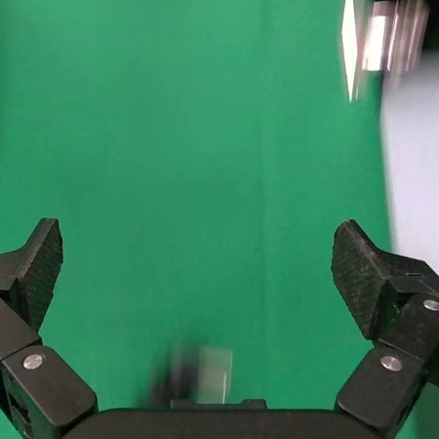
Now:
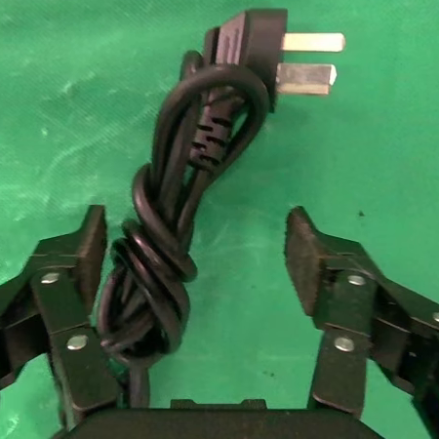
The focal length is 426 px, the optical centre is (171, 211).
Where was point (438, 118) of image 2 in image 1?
[303, 389]
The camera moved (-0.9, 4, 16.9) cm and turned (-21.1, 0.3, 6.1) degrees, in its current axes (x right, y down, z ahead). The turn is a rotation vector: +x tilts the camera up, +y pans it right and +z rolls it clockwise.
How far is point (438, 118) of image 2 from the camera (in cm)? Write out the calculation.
Same point in image 1: (303, 389)
Lens distortion: small
Without the rotation = (303, 389) rotated by (21.1, -0.3, -6.1) degrees = (300, 209)
Disparity in x = 300 − 438 = -138 px
Pixels from centre = 300 − 171 = 129 px
Depth = (focal length × move right − pixels from centre × move ahead) ÷ disparity = (426 × (-0.9) − 129 × 16.9) ÷ (-138) = (-383.4 − 2180.1) ÷ (-138) = -2563.5 ÷ (-138) = 18.6 cm
